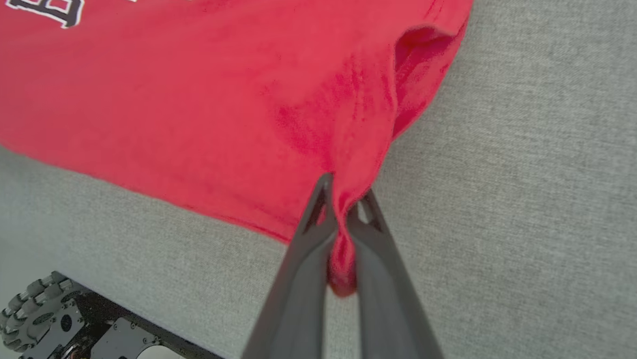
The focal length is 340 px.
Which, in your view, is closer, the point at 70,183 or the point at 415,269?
the point at 415,269

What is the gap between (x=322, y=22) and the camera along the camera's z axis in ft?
0.56

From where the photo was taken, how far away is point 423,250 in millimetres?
159

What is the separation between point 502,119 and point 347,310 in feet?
0.38

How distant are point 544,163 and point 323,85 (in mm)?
105

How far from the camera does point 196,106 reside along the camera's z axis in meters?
0.18

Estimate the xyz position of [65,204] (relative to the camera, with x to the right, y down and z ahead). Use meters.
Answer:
(-0.183, 0.018, 0.248)

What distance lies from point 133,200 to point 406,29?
7.65 inches

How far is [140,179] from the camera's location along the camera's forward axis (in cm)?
18.1

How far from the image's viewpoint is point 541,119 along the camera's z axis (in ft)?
0.48

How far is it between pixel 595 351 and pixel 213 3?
9.79 inches

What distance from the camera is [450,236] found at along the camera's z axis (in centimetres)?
15.6

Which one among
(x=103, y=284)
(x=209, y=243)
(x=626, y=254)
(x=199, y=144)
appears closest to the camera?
(x=626, y=254)

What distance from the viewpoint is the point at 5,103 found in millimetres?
196

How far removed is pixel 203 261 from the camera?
20.3 cm

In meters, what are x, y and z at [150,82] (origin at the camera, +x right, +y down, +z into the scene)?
(-0.093, -0.054, 0.185)

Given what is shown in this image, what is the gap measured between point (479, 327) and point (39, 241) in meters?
0.30

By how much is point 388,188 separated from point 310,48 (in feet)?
0.26

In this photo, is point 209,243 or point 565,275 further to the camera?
point 209,243

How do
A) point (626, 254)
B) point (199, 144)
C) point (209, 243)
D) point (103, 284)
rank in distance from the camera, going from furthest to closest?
point (103, 284)
point (209, 243)
point (199, 144)
point (626, 254)

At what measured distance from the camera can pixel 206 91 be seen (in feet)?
0.58

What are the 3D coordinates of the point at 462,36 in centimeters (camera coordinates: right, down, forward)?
(7.0, -6.9, 15.5)
